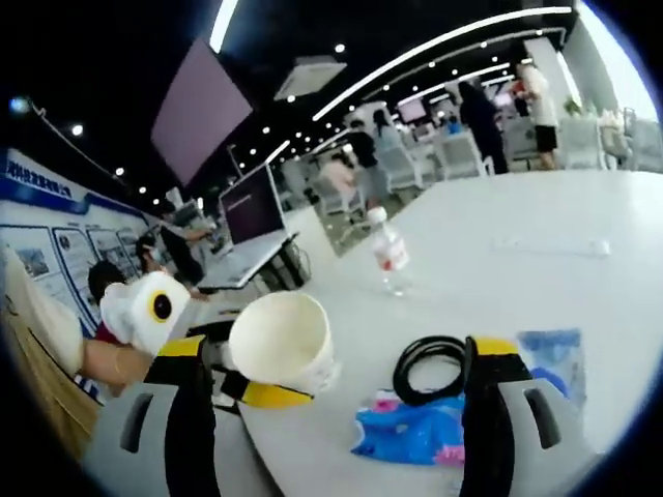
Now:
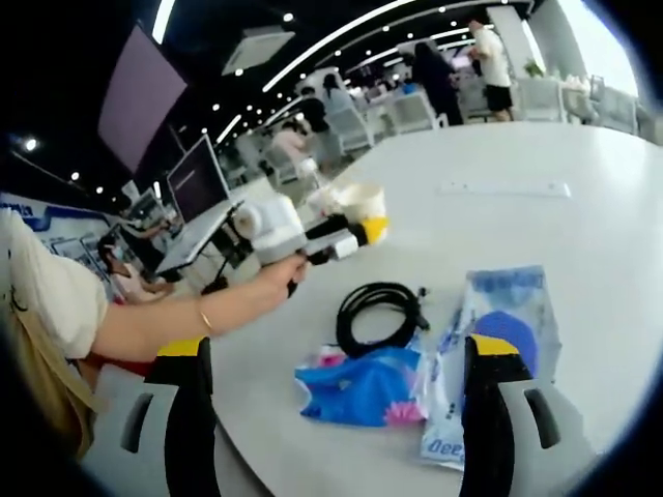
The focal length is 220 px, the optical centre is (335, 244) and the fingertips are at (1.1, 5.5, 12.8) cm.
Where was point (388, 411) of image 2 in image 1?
[439, 453]
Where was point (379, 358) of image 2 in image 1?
[437, 407]
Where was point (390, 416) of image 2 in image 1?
[439, 457]
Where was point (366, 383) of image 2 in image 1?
[422, 428]
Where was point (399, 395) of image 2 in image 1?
[452, 439]
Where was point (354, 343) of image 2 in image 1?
[411, 391]
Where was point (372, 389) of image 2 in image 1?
[427, 434]
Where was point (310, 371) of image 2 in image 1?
[369, 414]
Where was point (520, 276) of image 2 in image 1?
[563, 337]
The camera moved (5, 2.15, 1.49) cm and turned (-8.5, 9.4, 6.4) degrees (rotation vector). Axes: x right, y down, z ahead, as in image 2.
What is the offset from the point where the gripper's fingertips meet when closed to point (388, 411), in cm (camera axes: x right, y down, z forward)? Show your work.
In image 1: (439, 453)
Lens distortion: too large to triangulate
Depth by eye ≈ 14.4 cm
Right of the camera ≈ 4.6 cm
Down from the camera ≈ 14.3 cm
From the fingertips = (right, down, depth) - fingertips = (4.6, 14.3, 14.4) - (1.1, 5.5, 12.8) = (3.5, 8.8, 1.6) cm
Is that point where the fingertips would close? no
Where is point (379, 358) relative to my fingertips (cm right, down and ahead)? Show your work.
In image 1: (437, 407)
Lens distortion: too large to triangulate
Depth by eye ≈ 17.5 cm
Right of the camera ≈ 3.9 cm
Down from the camera ≈ 10.2 cm
From the fingertips = (right, down, depth) - fingertips = (3.9, 10.2, 17.5) - (1.1, 5.5, 12.8) = (2.8, 4.7, 4.7) cm
Is that point where the fingertips would close? no
